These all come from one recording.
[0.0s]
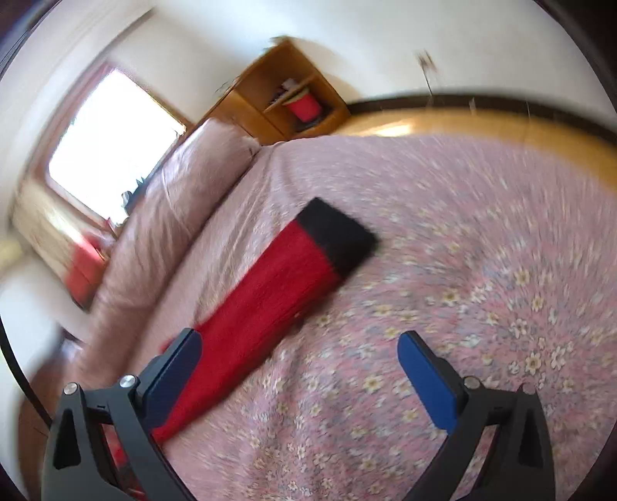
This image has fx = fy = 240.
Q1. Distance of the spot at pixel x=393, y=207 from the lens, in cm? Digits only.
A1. 19

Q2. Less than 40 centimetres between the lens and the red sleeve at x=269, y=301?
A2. Yes.

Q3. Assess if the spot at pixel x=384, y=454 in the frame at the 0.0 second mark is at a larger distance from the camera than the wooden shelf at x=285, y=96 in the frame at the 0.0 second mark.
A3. No.

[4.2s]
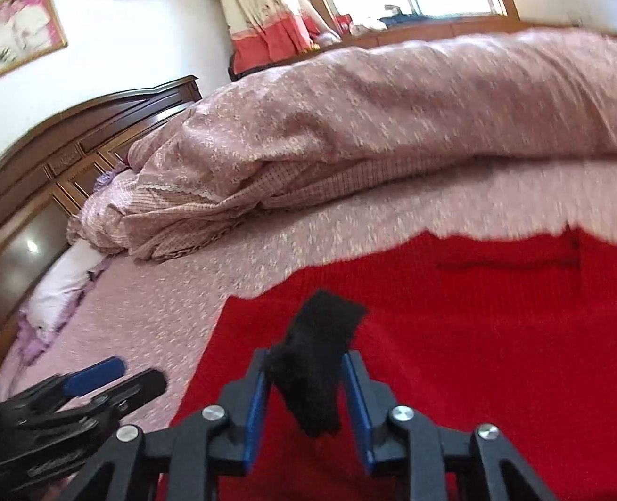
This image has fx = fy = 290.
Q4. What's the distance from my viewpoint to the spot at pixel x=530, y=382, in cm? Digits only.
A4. 11

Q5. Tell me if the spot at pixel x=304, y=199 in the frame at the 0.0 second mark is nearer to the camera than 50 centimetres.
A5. Yes.

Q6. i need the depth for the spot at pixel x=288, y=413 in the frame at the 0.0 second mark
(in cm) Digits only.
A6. 15

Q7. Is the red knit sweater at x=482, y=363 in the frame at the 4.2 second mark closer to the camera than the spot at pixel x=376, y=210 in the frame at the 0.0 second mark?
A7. Yes.

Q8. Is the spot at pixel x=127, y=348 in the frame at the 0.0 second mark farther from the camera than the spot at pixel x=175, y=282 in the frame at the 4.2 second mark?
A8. Yes.

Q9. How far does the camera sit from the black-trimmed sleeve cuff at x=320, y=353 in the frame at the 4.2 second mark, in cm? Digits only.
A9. 15

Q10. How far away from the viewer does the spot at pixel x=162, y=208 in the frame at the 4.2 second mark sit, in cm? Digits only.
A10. 43

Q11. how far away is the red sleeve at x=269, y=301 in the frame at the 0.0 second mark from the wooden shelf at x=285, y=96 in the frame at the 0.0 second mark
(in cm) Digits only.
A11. 170

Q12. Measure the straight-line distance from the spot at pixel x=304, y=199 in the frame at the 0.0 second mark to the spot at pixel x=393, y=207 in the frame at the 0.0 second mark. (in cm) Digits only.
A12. 13

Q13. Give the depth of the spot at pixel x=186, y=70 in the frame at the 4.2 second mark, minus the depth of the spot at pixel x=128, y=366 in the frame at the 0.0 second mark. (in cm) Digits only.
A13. 109

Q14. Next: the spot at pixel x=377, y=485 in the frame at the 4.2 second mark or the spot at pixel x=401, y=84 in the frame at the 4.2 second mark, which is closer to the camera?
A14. spot at pixel x=377, y=485 in the frame at the 4.2 second mark

